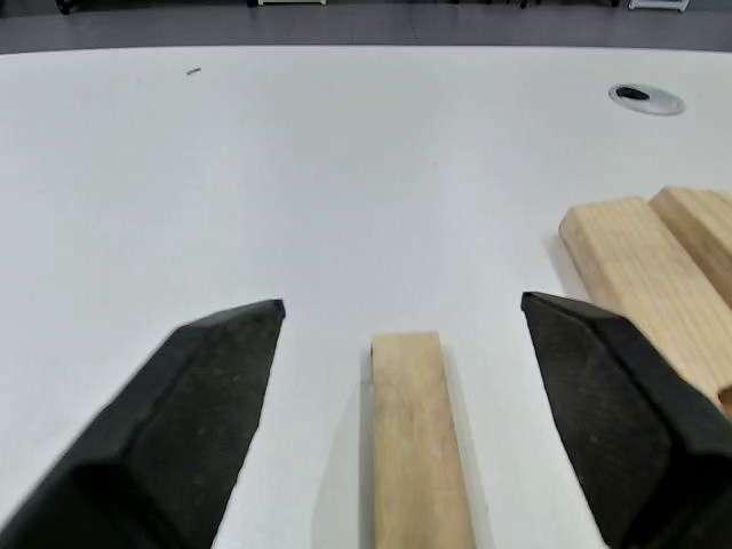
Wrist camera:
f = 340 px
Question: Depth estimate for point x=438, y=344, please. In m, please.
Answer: approximately 0.163m

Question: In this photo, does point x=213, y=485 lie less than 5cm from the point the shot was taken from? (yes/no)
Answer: no

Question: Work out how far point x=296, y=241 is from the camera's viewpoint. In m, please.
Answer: approximately 0.231m

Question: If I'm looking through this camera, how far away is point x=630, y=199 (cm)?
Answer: approximately 21.9cm

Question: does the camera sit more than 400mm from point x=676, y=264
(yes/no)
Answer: no

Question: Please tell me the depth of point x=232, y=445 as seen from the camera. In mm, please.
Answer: approximately 71mm

